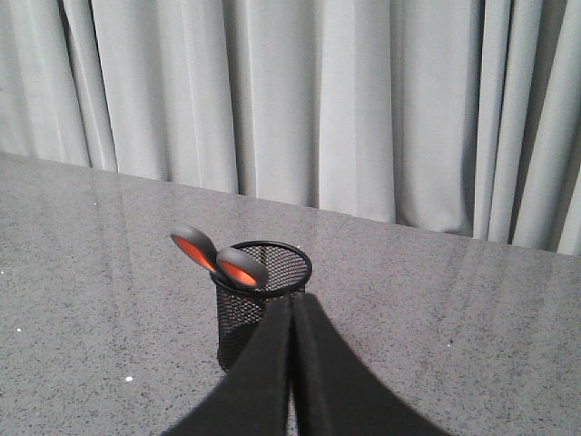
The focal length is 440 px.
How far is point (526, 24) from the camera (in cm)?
55.8
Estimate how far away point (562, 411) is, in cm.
36.6
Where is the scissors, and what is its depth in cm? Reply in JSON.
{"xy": [234, 267], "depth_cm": 31.5}
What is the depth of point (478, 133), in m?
0.62
